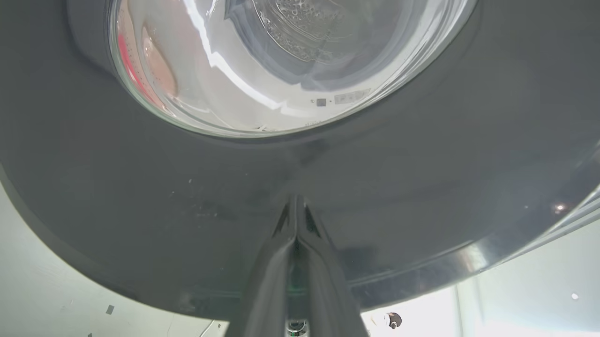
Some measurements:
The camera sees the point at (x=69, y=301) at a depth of 36.3 centimetres.
